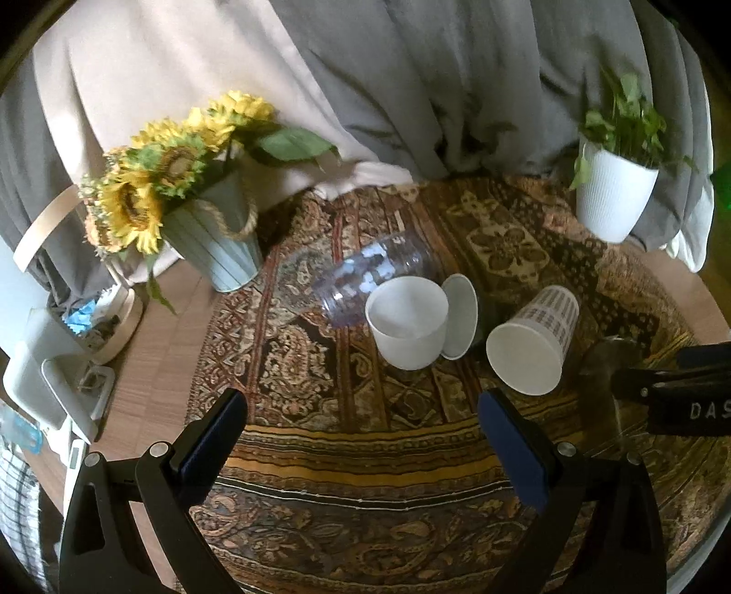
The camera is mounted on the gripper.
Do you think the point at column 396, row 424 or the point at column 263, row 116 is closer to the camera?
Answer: Going with the point at column 396, row 424.
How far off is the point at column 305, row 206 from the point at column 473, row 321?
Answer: Best guess: 38.8 cm.
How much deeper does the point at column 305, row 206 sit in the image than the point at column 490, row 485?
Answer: by 30.9 cm
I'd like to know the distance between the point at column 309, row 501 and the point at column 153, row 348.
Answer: 35.2 cm or so.
